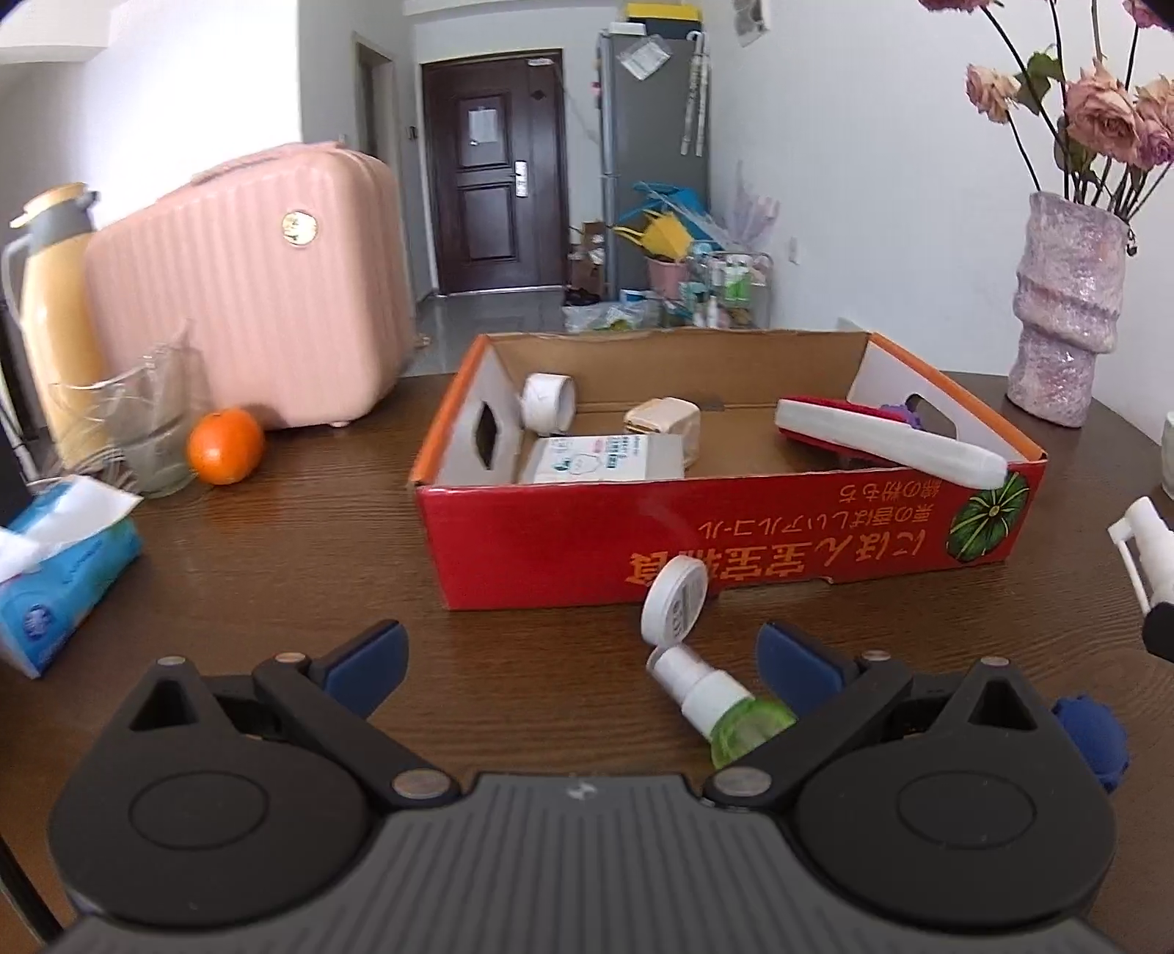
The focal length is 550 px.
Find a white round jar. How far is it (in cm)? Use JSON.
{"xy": [674, 599], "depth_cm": 21.4}
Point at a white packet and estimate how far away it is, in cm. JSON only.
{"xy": [602, 458], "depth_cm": 28.7}
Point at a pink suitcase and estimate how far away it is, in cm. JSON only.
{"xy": [249, 287], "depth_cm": 35.5}
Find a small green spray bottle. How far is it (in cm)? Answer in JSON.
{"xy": [720, 704], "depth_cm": 17.6}
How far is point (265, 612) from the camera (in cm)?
25.5
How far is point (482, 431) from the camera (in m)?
0.321
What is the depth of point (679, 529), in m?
0.231
